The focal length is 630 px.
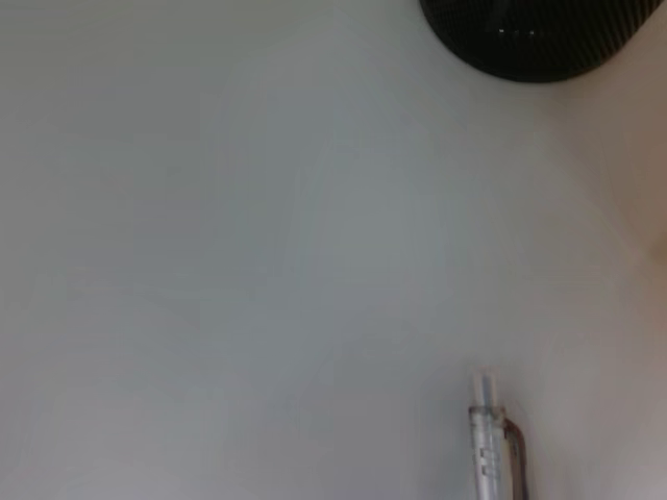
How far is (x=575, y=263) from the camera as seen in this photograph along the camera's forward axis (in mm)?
199

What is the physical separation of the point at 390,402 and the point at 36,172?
135 mm

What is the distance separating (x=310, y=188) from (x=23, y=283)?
9.5cm

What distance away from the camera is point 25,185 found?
206 mm

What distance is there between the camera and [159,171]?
207 millimetres

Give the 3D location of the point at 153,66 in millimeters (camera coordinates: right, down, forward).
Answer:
(-63, -62, 214)

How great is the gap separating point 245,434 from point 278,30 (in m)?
0.133

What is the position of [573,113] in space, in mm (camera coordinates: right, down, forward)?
(76, -45, 208)

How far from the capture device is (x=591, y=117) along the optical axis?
8.19 inches

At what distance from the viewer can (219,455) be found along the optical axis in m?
0.189

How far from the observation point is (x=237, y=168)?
0.678 ft

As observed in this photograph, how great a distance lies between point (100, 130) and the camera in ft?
0.687

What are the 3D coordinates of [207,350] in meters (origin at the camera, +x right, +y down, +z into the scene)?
(-0.041, 0.031, 0.195)

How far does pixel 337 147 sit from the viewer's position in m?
0.207

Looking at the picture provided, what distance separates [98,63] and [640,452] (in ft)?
0.692

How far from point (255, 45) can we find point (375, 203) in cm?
6.8

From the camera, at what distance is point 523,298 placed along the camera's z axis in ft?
0.647
